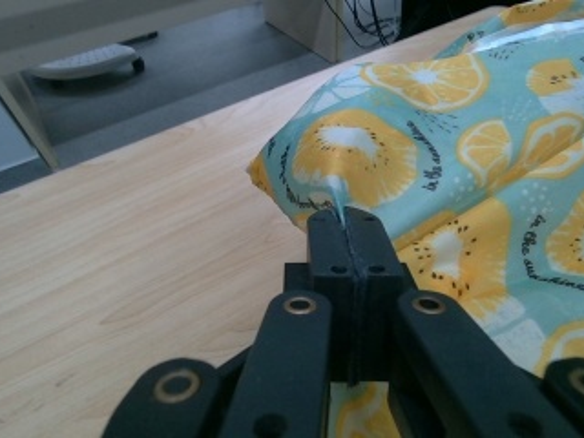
The point at (112,81) vs the point at (296,283), which is nearer the lens? Tell me briefly. Answer: the point at (296,283)
what is distance of the point at (360,31) to the camera
I need it in cm. Tell me briefly. Answer: About 161.4 centimetres.
Which is at less depth: the point at (81,39) or the point at (393,289)? Tell me briefly. Answer: Looks like the point at (393,289).
